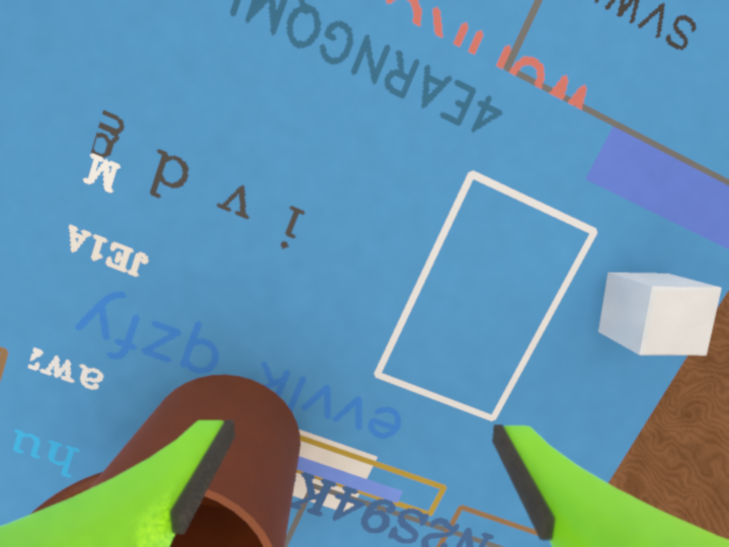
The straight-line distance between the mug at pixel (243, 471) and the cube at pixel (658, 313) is 198 mm.
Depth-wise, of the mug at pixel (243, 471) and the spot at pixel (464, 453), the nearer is the mug at pixel (243, 471).
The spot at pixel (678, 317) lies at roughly 188 mm from the camera.
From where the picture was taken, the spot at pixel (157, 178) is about 194 mm away.
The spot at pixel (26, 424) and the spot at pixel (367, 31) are 272 mm apart.
